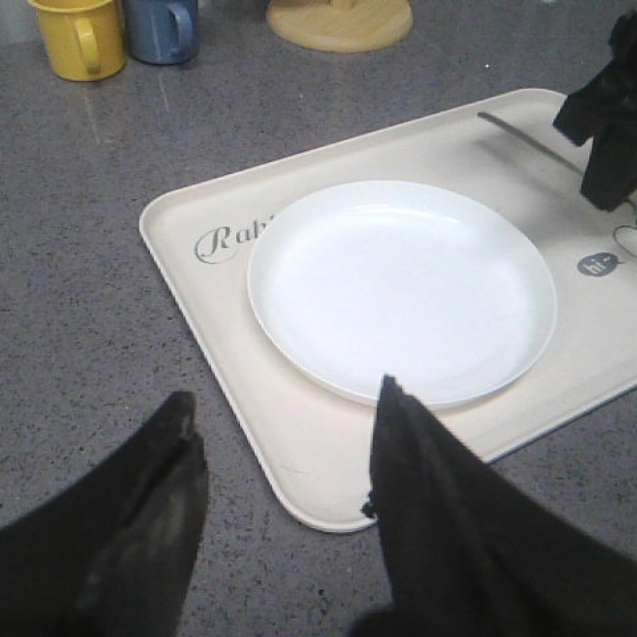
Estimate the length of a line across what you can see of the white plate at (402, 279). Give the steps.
Actual size ≈ 18.2 cm
Edges: (249, 286), (555, 299)
Size in pixels = √((555 − 249)² + (299 − 286)²) = 306 px
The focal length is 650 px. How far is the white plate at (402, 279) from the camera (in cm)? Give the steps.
Distance = focal length × actual size / size in pixels = 650 × 18.2 / 306 = 38.7 cm
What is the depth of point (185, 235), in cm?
44.0
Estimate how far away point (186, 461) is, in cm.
10.2
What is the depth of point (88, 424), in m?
0.343
